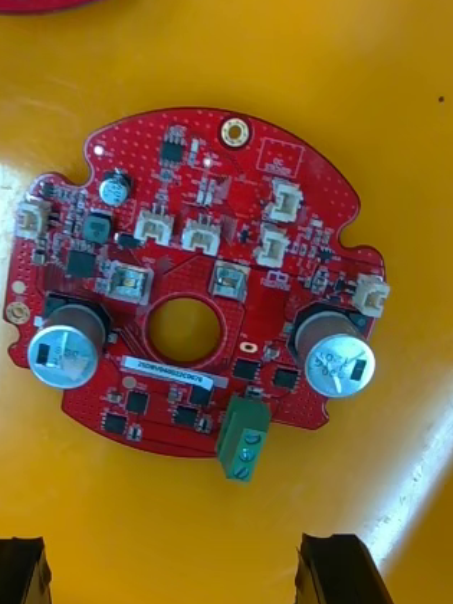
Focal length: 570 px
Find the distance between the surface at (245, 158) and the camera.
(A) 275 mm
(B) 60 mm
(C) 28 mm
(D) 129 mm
(D) 129 mm
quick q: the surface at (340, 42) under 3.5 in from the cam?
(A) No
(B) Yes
(A) No
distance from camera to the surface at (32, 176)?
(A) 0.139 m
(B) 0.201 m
(A) 0.139 m
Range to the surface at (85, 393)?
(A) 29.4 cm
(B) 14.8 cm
(B) 14.8 cm
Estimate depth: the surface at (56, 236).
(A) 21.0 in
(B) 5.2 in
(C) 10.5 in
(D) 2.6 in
(B) 5.2 in
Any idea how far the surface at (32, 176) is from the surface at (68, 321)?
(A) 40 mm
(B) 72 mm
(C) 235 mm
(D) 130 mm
(A) 40 mm
